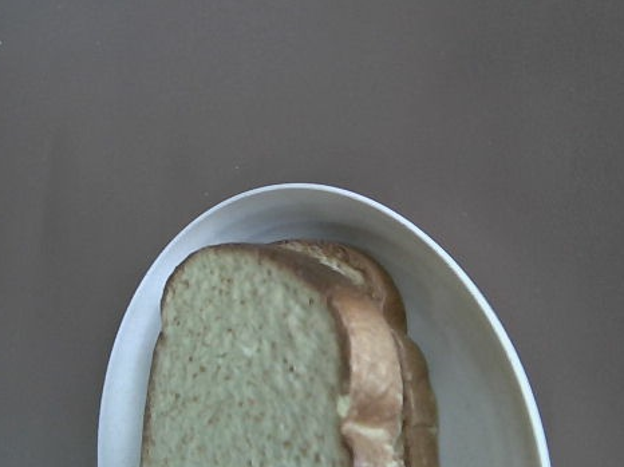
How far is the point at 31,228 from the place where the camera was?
1.302ft

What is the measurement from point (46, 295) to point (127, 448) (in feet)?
0.456

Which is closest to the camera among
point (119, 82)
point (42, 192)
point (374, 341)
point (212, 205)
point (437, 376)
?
point (374, 341)

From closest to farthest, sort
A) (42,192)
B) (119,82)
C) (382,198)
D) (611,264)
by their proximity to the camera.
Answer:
(611,264) → (382,198) → (119,82) → (42,192)

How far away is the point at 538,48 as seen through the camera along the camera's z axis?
0.681 feet

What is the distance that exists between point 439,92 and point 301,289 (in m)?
0.100

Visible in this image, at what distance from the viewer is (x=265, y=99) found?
0.282m

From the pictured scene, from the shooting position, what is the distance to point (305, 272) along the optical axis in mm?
174

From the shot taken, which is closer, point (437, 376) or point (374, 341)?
point (374, 341)

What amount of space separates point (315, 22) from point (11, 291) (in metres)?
0.274

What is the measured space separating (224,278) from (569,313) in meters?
0.107

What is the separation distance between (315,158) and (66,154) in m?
0.199

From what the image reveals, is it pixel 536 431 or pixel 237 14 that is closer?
pixel 536 431

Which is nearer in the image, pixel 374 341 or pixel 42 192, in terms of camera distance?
pixel 374 341

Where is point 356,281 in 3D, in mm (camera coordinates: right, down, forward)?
(15, 17, 215)

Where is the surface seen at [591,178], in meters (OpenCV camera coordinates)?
(0.085, -0.017, 0.192)

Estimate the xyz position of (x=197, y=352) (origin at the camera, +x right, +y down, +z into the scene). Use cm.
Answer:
(-3.8, 4.0, 20.4)

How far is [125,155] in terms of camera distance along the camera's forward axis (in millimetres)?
344

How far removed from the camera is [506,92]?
0.697 ft

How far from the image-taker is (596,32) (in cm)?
19.7

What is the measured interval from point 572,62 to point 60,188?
30.1 centimetres

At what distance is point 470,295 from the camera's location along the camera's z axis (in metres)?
0.183

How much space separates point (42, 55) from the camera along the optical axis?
1.374ft
